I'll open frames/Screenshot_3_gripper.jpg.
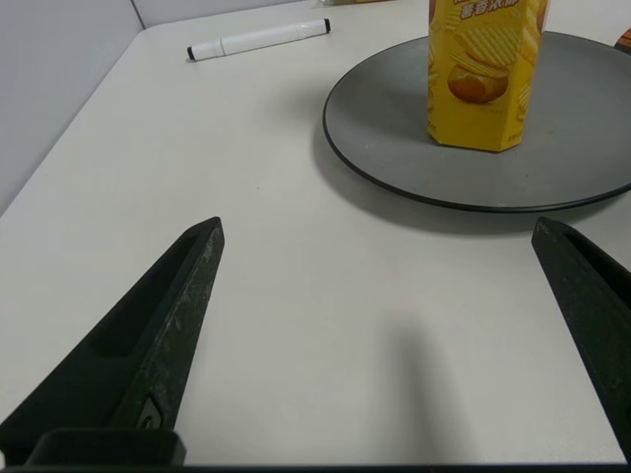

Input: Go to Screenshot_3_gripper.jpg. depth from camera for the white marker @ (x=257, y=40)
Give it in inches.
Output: 17.9 in
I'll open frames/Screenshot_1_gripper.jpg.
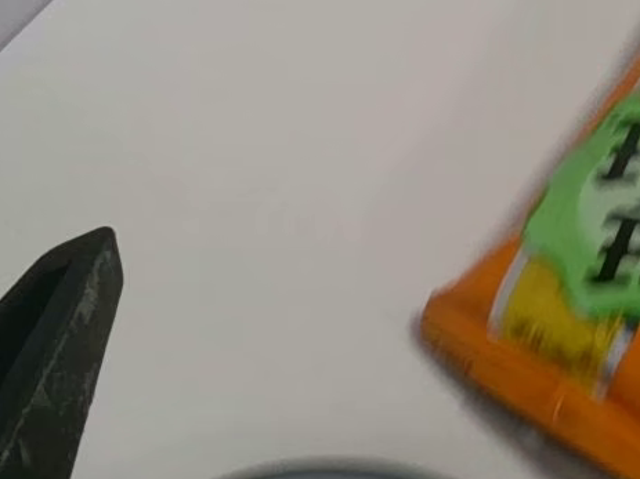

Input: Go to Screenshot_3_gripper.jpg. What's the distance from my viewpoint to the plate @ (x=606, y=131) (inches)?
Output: 10.0 in
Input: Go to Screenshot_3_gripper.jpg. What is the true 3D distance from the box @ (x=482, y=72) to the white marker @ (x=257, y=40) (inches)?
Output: 11.8 in
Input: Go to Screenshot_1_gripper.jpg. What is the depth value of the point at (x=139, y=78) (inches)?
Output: 16.1 in
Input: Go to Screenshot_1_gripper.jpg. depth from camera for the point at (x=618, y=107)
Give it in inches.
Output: 11.2 in
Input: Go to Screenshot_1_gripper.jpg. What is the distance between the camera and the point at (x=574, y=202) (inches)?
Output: 10.7 in
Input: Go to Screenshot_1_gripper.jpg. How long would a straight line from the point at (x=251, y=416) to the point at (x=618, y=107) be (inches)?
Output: 6.6 in
